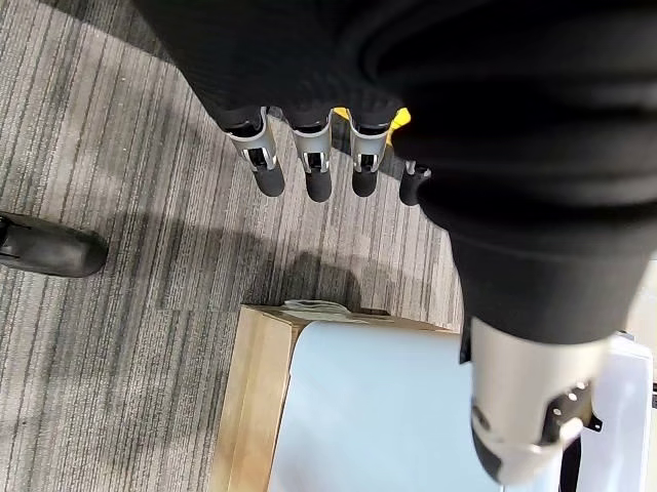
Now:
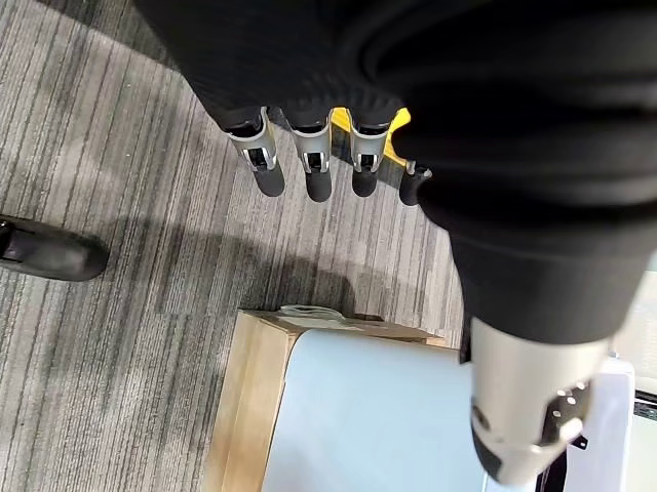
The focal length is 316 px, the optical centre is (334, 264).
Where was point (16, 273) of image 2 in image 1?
[14, 269]
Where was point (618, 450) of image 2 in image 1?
[637, 438]
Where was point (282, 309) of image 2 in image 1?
[286, 303]
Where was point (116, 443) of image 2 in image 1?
[120, 441]
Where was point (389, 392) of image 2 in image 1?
[396, 379]
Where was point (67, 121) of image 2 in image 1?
[62, 116]
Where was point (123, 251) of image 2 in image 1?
[122, 247]
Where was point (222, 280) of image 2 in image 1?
[224, 275]
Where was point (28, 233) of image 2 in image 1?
[24, 228]
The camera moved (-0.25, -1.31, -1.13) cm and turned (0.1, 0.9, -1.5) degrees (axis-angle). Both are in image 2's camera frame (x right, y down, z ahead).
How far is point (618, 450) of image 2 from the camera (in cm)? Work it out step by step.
Same point in image 1: (637, 438)
Lens distortion: small
Without the rotation = (637, 438) rotated by (-0.1, -0.9, 1.5) degrees = (623, 444)
Disparity in y = 444 - 450 = -6 px, too small to triangulate
Estimated depth ≈ 38.1 cm
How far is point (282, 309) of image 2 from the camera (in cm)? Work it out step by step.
Same point in image 1: (286, 303)
Lens distortion: small
Without the rotation = (286, 303) rotated by (-0.1, -0.9, 1.5) degrees = (280, 302)
Disparity in y = 302 - 309 = -7 px, too small to triangulate
Estimated depth ≈ 58.7 cm
